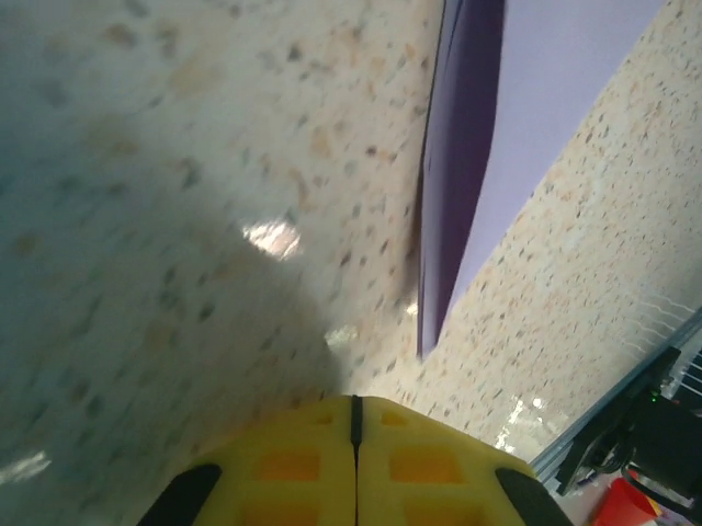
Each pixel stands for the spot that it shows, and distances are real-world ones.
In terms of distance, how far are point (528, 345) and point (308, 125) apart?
0.132m

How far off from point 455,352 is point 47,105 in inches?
4.27

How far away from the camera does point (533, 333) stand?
0.512 feet

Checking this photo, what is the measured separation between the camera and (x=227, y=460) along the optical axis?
6.5 cm

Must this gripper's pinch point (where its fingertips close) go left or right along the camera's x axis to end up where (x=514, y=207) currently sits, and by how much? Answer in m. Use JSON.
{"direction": "right", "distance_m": 0.039}

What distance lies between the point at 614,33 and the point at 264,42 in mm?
91

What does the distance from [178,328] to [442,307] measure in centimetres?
5.7

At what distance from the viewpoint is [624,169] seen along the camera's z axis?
14.2cm

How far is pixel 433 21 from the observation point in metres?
0.066

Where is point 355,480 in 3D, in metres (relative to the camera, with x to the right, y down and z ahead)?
(0.001, 0.032, 0.061)

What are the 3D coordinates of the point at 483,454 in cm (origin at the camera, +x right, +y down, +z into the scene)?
(2.1, 3.0, 6.6)

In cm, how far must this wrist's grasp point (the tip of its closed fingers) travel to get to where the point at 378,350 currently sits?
1.6

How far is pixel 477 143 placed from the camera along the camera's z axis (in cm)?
8.1

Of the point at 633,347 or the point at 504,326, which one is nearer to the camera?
the point at 504,326

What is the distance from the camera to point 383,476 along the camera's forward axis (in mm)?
61

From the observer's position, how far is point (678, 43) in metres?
0.125

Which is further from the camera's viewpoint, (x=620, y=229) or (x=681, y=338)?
(x=681, y=338)

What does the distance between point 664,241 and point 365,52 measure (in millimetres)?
229

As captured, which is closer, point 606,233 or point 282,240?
point 282,240

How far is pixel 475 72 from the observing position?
75mm

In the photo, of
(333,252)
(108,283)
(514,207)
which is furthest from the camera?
(514,207)

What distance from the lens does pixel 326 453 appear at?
68 mm

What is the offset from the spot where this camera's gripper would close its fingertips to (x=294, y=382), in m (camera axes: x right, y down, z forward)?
(-0.012, -0.011, -0.010)

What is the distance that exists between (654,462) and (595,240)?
288mm

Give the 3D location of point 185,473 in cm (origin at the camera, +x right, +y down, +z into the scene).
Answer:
(-2.4, 3.1, 6.2)

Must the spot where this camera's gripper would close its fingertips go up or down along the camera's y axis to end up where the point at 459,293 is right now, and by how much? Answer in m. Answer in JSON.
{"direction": "up", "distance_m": 0.027}

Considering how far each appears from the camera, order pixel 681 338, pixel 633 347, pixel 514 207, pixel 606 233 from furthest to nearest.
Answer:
pixel 681 338 > pixel 633 347 > pixel 606 233 > pixel 514 207
